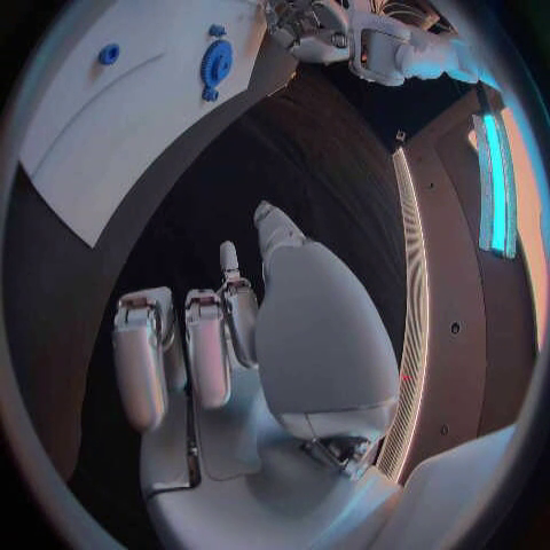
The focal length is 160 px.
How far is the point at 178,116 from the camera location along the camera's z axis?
0.477 ft

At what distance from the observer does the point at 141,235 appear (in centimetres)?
20.6

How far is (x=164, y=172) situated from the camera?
0.629 feet
